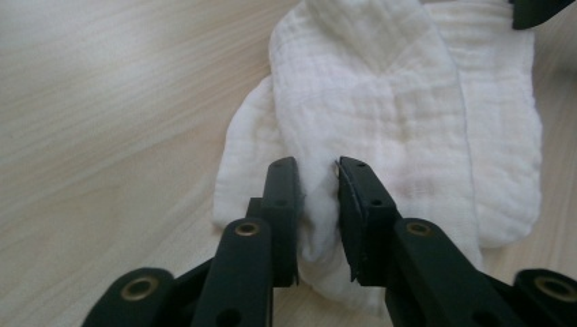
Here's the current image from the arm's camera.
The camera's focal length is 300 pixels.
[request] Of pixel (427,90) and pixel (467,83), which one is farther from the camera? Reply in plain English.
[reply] My answer is pixel (467,83).
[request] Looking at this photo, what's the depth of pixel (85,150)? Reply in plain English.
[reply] Roughly 13.8cm from the viewpoint.
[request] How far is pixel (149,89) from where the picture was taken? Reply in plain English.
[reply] 16.4cm or so.
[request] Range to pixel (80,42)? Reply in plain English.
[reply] About 17.5cm from the camera.
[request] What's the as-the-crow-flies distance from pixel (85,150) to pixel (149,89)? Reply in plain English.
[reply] roughly 4.8cm
